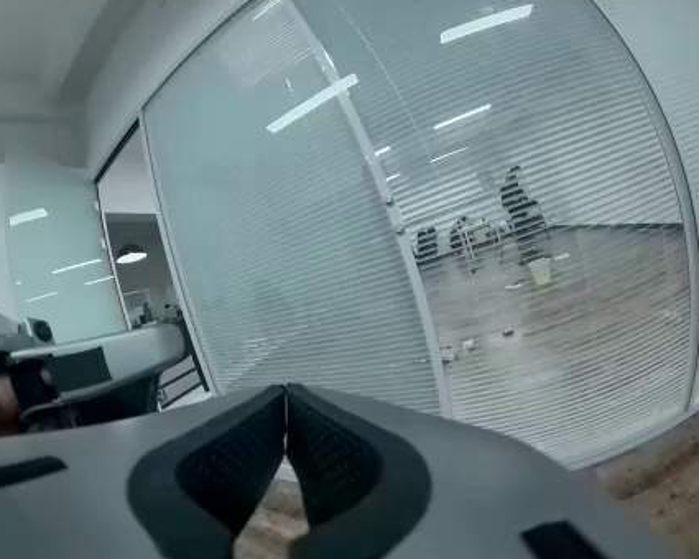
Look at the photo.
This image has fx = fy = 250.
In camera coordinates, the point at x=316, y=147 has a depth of 82.8 centimetres.
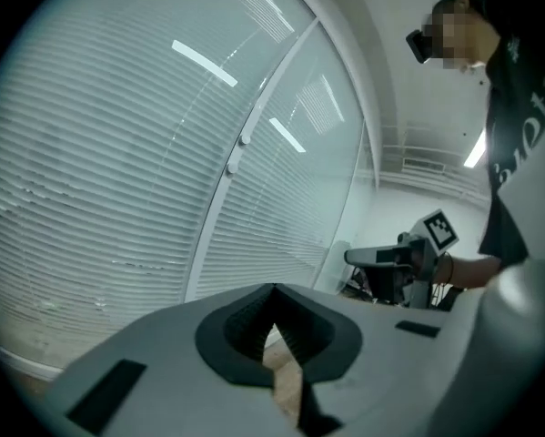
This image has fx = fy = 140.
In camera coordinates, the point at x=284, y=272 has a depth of 75.4 centimetres.
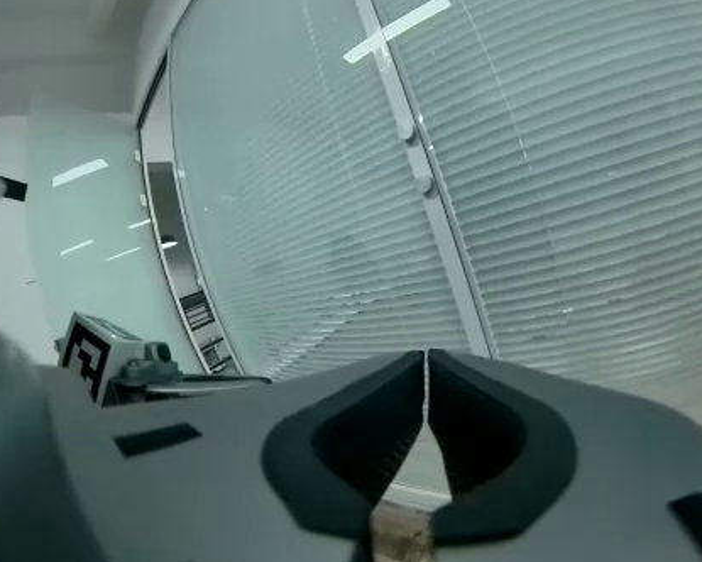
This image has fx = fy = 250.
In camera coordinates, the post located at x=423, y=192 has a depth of 38.2 centimetres.
